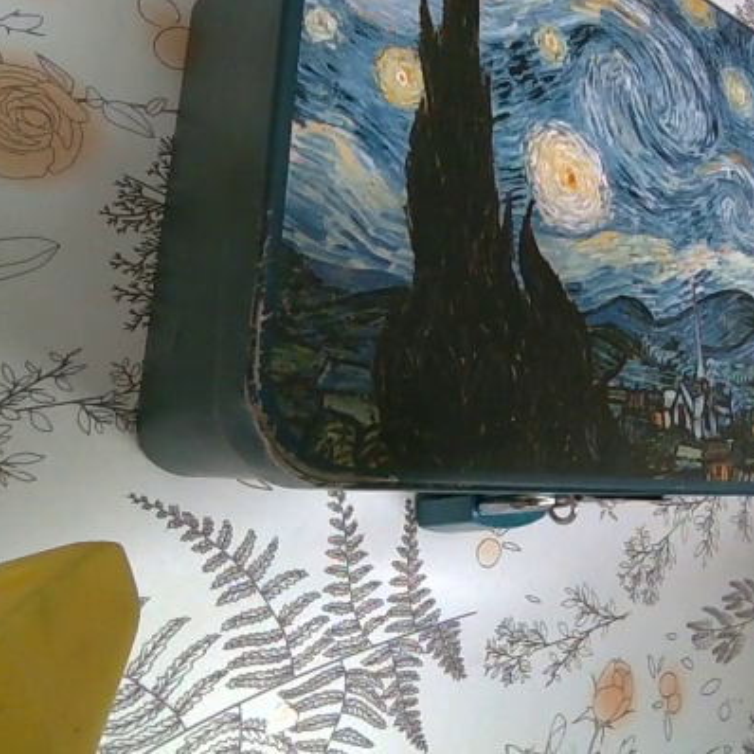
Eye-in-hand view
How far in front of the end effector tip, along its axis, is the painted box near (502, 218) in millimeters? Roughly is fine. Tell me briefly. Estimated 58 mm.
State the lateral offset of the painted box with respect to the gripper tips. Use millimeters. Roughly is fine. Tell me briefly. Estimate: 1 mm to the right.
